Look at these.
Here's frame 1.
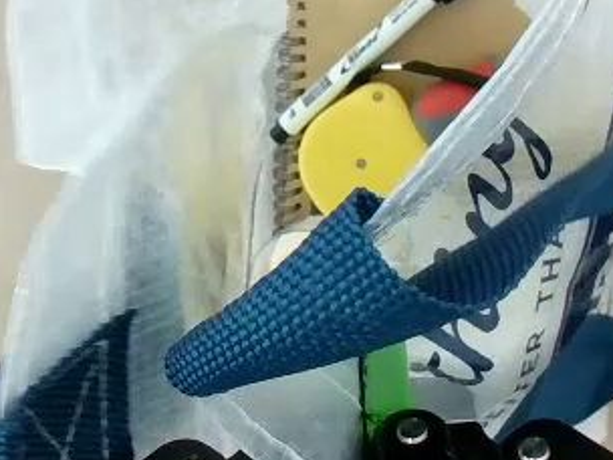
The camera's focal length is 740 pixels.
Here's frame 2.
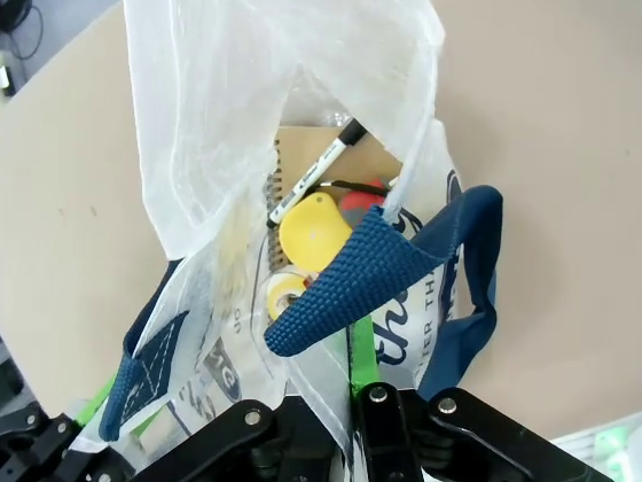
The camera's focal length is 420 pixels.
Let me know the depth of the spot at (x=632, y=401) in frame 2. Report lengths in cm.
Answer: approx. 32.3 cm
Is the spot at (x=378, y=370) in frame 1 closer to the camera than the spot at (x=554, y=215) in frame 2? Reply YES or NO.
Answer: YES
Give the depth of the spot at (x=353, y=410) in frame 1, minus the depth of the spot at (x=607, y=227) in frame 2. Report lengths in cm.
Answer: -18.9 cm
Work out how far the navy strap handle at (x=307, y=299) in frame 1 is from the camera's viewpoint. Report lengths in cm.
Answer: approx. 10.2 cm
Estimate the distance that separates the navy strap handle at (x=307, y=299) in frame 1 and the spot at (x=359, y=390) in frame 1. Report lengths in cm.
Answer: approx. 2.5 cm
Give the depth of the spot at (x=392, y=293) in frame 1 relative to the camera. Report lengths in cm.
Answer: approx. 10.1 cm
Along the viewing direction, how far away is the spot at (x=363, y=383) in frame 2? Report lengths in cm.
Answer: approx. 11.0 cm
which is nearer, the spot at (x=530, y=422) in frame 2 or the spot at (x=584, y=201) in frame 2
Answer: the spot at (x=584, y=201) in frame 2
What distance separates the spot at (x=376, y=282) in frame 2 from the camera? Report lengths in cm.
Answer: approx. 10.3 cm
